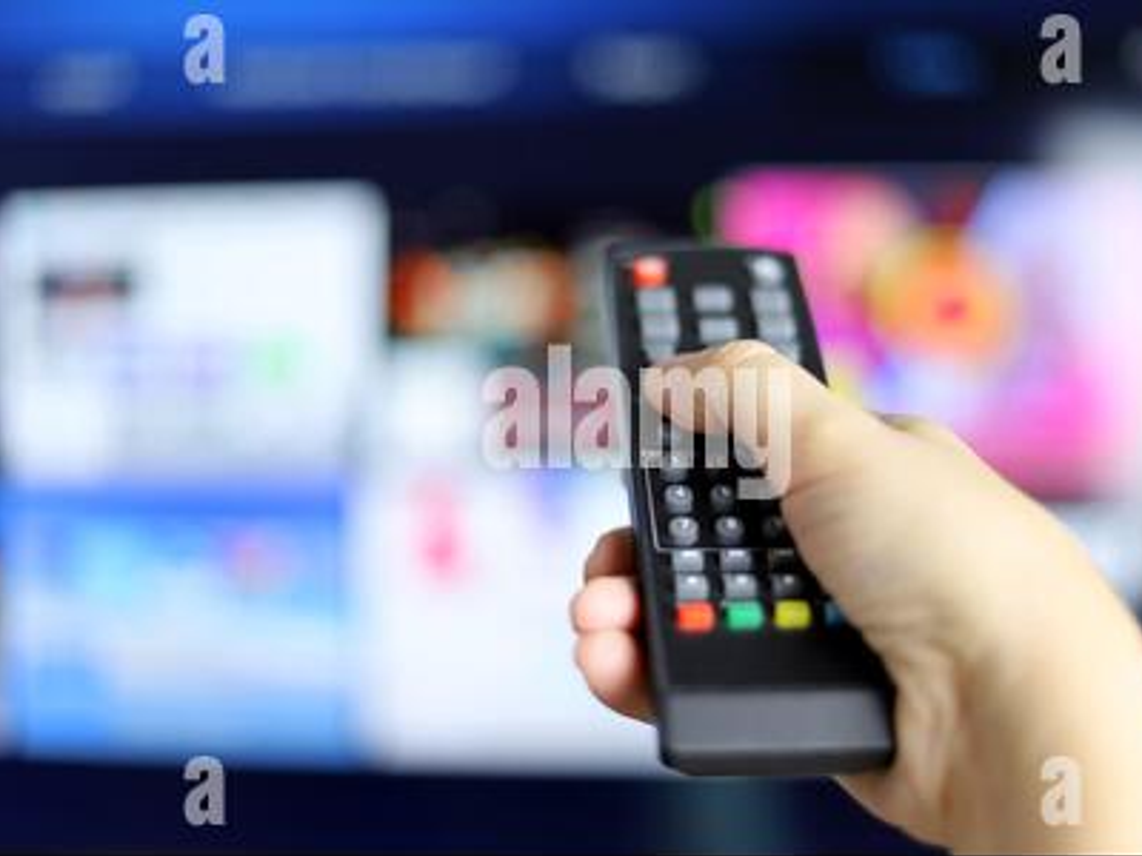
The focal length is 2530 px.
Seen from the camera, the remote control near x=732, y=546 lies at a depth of 59.1 cm.
